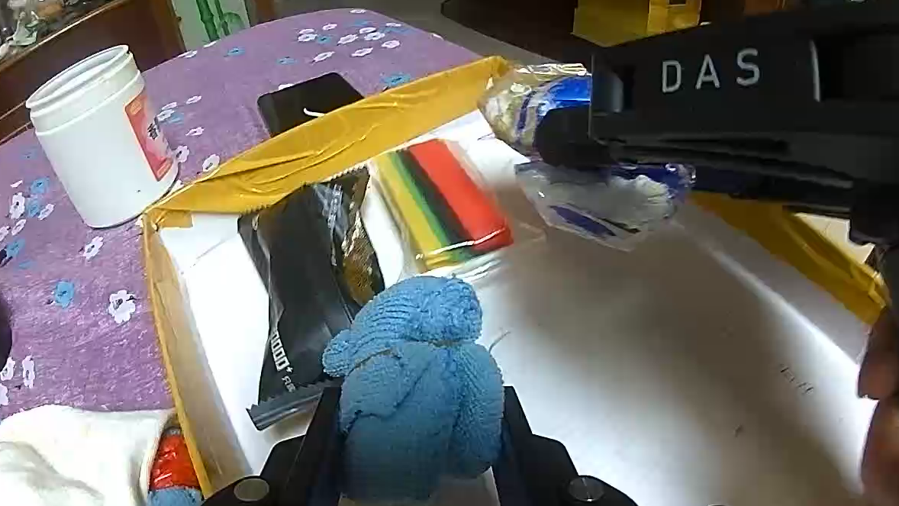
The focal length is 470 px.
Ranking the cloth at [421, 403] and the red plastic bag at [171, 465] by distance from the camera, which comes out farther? The red plastic bag
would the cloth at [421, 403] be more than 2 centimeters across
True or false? True
